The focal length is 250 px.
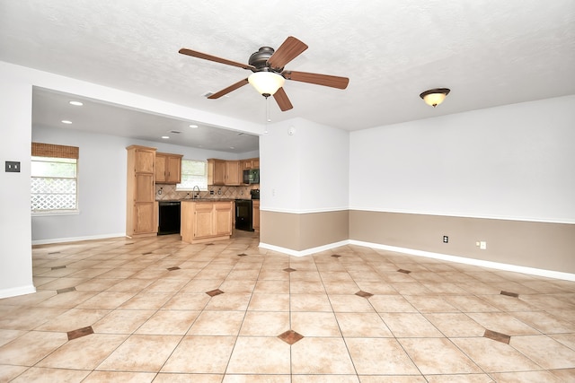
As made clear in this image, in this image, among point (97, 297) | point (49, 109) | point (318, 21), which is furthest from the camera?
point (49, 109)

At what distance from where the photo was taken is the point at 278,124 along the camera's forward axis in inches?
193

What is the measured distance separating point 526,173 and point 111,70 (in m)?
5.63

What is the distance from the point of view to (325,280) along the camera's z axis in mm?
3301

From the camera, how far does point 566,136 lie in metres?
3.46

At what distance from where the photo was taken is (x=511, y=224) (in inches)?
150

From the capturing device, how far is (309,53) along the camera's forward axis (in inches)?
94.8

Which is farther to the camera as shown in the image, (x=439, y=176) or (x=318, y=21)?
(x=439, y=176)

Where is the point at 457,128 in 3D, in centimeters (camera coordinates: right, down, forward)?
(288, -106, 428)

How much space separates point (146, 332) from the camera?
2.04m

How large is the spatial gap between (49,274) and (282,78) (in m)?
4.01

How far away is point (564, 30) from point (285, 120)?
3.53 metres

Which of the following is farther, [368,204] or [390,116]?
[368,204]

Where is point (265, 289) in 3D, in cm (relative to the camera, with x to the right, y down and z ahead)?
(-26, 115, 297)

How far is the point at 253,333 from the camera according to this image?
2.04 meters

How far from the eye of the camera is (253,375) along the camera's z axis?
5.16ft

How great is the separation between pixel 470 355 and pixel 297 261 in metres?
2.65

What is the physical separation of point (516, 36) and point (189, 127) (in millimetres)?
5102

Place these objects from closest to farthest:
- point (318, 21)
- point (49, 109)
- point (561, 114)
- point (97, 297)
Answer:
1. point (318, 21)
2. point (97, 297)
3. point (561, 114)
4. point (49, 109)

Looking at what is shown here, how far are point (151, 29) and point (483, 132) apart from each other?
15.4ft

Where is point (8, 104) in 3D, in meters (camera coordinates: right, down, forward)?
(-2.96, -0.93, 2.69)

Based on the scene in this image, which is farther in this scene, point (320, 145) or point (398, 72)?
point (320, 145)

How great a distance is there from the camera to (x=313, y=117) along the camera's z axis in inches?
178
